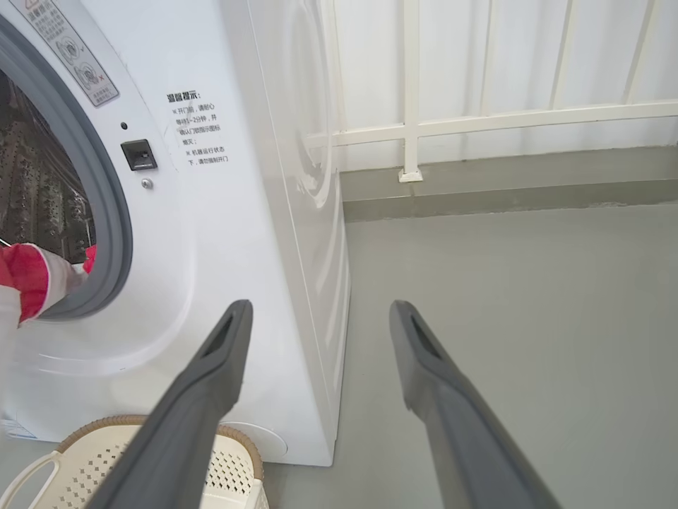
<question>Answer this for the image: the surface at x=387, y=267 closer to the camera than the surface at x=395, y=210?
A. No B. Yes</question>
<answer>B</answer>
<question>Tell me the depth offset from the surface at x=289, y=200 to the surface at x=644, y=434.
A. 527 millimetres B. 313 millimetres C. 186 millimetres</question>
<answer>C</answer>
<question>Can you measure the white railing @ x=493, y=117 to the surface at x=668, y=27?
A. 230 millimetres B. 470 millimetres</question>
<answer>B</answer>
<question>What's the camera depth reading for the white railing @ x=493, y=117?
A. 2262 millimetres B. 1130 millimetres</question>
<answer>B</answer>
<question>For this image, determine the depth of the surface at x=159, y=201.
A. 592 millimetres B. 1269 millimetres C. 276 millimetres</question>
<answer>C</answer>
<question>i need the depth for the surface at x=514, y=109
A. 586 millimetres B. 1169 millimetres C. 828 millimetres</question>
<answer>B</answer>
